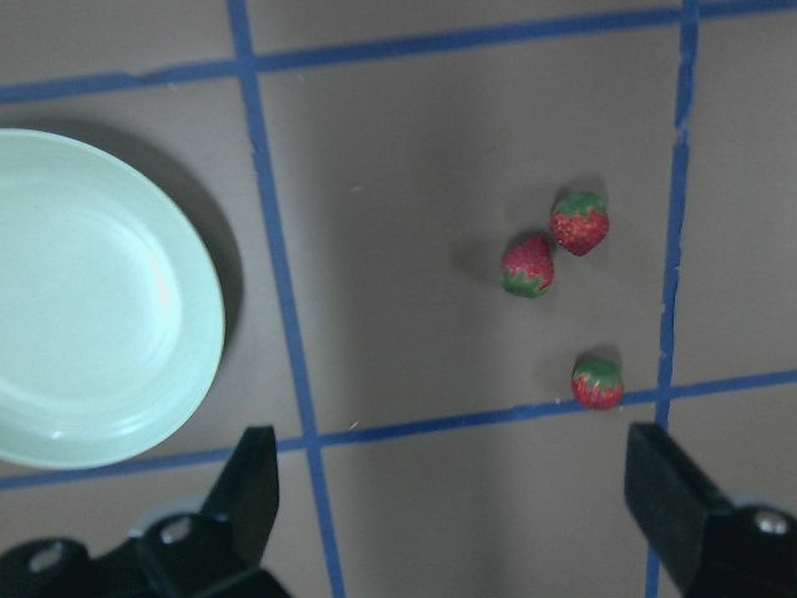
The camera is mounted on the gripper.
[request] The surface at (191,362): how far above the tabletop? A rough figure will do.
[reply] About 17 millimeters
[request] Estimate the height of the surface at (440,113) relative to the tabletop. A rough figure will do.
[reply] About 0 millimeters
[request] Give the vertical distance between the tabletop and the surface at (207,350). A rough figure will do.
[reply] About 20 millimeters
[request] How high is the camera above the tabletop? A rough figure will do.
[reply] About 334 millimeters
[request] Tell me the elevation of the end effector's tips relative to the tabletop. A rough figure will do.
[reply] About 199 millimeters
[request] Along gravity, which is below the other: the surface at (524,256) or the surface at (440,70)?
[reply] The surface at (440,70)
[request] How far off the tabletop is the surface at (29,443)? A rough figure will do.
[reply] About 22 millimeters
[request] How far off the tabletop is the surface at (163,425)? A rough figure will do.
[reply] About 23 millimeters
